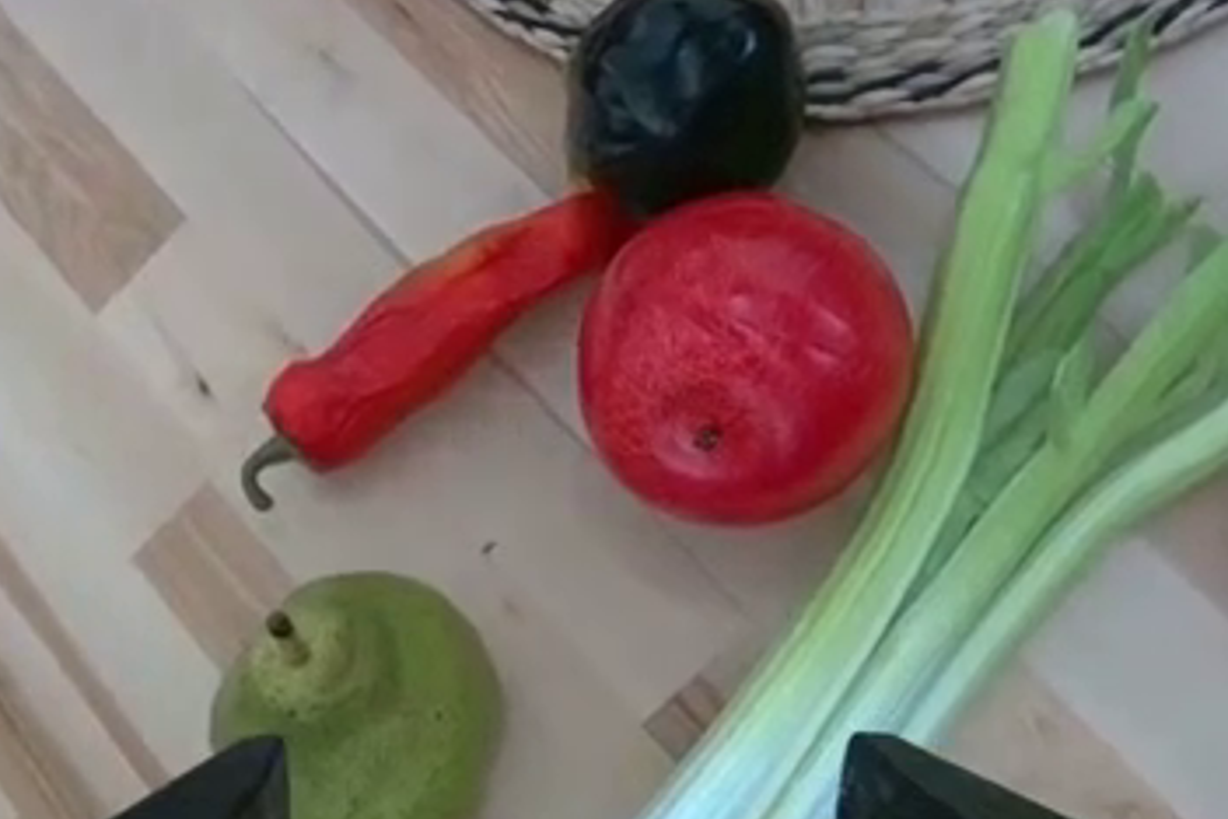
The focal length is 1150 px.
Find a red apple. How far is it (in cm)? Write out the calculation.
Pixel: (743, 351)
Endpoints: (582, 358), (911, 358)
Apparent size = 911 − 582 = 329 px
Actual size ≈ 7.6 cm
Depth = focal length × actual size / apparent size = 1150 × 7.6 / 329 = 26.6 cm
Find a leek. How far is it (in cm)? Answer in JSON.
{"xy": [1061, 439], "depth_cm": 26.6}
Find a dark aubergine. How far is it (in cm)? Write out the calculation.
Pixel: (687, 54)
Endpoints: (570, 107), (799, 74)
Apparent size = √((799 − 570)² + (107 − 74)²) = 231 px
Actual size ≈ 5.8 cm
Depth = focal length × actual size / apparent size = 1150 × 5.8 / 231 = 28.9 cm
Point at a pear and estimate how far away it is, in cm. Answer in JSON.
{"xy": [362, 677], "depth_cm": 26.8}
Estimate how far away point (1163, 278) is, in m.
0.297
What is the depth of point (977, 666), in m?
0.283
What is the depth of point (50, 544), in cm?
39.1
